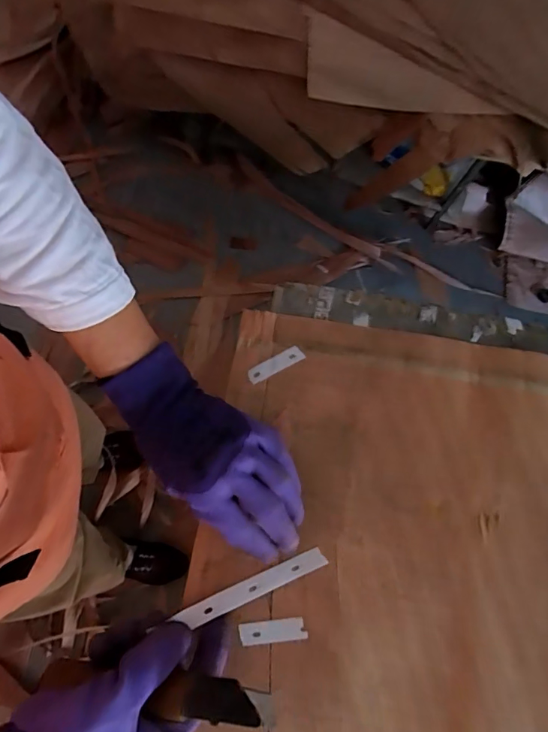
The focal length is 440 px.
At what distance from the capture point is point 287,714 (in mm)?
293

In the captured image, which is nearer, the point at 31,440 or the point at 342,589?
the point at 342,589

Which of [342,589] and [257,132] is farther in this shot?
[257,132]

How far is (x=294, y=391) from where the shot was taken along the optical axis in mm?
360

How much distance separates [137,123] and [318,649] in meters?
1.344

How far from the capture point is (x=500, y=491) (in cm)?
33.6

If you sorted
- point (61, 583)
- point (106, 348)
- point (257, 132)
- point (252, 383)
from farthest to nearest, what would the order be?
point (257, 132), point (61, 583), point (252, 383), point (106, 348)

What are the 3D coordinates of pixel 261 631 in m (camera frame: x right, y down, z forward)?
(-0.009, 0.185, 0.310)

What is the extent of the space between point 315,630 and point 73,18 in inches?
48.79

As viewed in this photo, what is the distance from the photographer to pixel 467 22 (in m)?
0.898

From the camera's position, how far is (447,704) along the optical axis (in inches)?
11.59

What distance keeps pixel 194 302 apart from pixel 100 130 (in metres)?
0.555

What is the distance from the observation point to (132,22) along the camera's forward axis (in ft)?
3.028

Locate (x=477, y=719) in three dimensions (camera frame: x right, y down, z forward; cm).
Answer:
(13.4, 23.2, 29.1)

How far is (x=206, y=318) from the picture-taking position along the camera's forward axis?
4.356ft

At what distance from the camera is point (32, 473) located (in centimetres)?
40.6

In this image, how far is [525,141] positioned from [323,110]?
473mm

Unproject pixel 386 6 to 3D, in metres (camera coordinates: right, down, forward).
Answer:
(0.234, -0.742, 0.910)

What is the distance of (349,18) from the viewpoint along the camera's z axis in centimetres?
91.8

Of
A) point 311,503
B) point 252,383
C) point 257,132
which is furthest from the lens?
point 257,132

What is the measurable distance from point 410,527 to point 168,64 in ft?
3.645

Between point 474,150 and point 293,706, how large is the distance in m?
1.210

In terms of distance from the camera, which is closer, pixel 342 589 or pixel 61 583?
pixel 342 589
